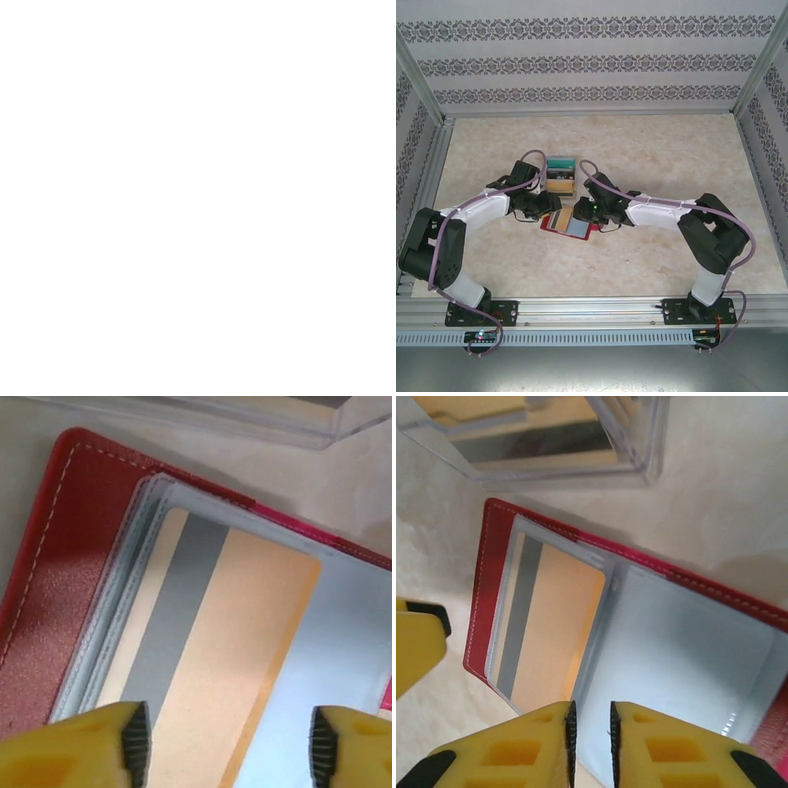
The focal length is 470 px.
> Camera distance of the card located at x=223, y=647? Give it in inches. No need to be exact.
5
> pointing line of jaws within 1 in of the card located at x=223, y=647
Yes
